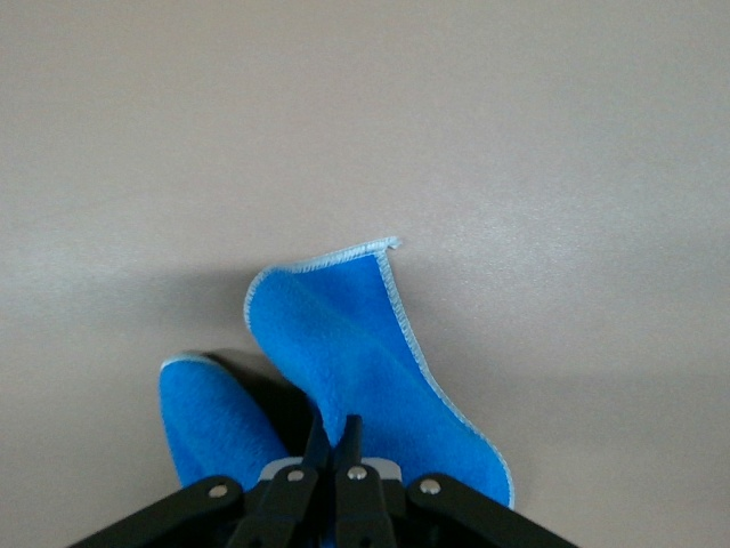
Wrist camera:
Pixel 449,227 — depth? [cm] Roughly 22.1 centimetres.
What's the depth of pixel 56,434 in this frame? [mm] Roughly 237 millimetres.
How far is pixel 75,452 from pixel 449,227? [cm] Roughly 23.3 centimetres.
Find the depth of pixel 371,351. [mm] Roughly 202 millimetres.
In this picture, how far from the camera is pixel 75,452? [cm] Roughly 23.7 centimetres.
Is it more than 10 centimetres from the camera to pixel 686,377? Yep.
